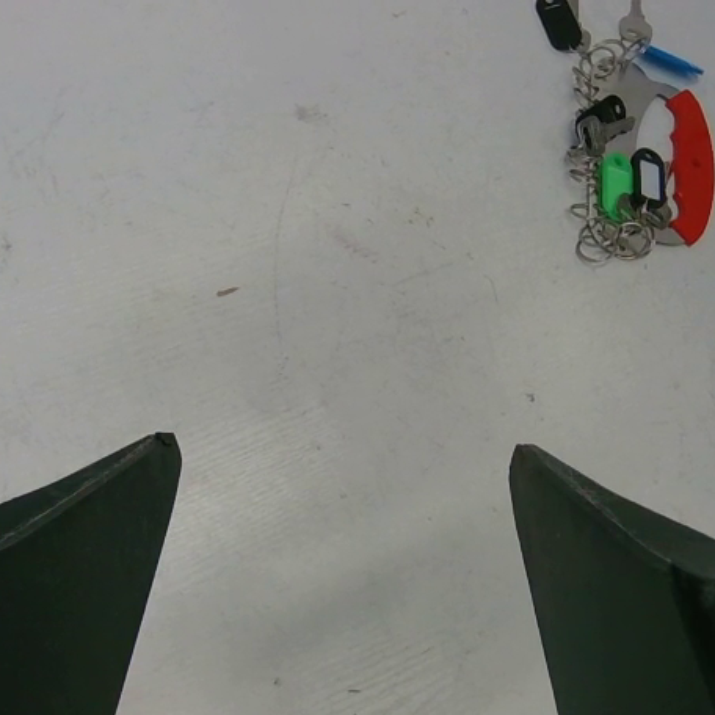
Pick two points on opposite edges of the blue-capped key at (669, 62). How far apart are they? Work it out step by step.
True size ≈ 4.6 cm
Endpoints: (642, 50), (699, 76)
Apparent size = √((699 − 642)² + (76 − 50)²) = 63 px
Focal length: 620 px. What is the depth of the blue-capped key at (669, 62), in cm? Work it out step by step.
Depth = focal length × true size / apparent size = 620 × 4.6 / 63 = 45.3 cm
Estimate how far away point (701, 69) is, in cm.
43.7
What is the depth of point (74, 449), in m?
0.320
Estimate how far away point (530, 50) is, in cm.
42.2
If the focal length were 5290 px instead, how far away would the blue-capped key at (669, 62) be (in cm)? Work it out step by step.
Depth = focal length × true size / apparent size = 5290 × 4.6 / 63 = 386.3 cm
